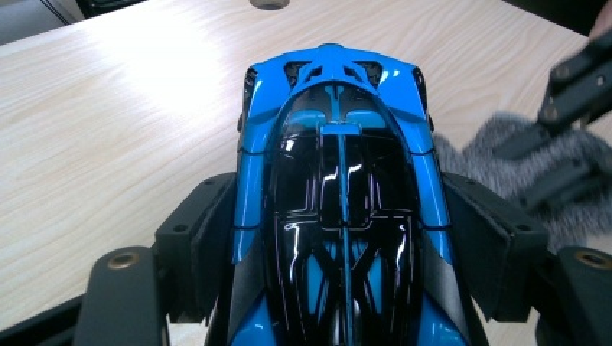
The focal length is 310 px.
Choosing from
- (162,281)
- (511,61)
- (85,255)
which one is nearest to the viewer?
(162,281)

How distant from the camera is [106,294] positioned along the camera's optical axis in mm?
54

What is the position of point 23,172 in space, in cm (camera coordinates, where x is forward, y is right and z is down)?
(22.1, -20.1, -0.1)

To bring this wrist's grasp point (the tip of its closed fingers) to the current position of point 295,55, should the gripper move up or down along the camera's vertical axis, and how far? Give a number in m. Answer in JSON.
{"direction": "up", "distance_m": 0.051}

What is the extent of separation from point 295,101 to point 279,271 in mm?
51

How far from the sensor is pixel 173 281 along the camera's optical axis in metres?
0.07

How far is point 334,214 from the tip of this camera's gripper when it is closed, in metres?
0.03

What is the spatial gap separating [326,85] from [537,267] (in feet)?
0.24

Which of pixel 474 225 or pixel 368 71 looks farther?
pixel 368 71

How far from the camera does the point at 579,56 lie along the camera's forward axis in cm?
15.1

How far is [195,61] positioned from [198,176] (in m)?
0.14

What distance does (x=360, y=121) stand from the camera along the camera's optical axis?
0.304 feet

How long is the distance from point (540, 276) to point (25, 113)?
0.34 metres

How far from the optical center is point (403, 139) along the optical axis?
9.0cm

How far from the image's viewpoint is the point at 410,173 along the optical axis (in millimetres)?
85

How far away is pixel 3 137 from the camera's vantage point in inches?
9.36

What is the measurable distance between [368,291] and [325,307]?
1.1 centimetres

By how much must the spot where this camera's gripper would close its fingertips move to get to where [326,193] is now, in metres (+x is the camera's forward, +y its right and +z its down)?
(-0.031, -0.004, -0.002)

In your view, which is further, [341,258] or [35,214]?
[35,214]

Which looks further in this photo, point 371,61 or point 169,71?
point 169,71

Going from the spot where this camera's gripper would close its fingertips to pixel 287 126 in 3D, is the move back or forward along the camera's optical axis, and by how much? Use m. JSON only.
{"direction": "back", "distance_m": 0.020}

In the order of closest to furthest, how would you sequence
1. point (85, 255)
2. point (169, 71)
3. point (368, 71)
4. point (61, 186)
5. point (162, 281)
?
point (162, 281), point (368, 71), point (85, 255), point (61, 186), point (169, 71)

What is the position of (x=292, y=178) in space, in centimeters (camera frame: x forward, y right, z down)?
(8.6, -0.4, 0.1)

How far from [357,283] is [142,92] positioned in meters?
0.27

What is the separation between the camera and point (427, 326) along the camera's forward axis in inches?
2.76

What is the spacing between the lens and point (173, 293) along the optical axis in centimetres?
6.5

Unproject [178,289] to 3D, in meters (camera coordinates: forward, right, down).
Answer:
(0.066, -0.027, 0.025)
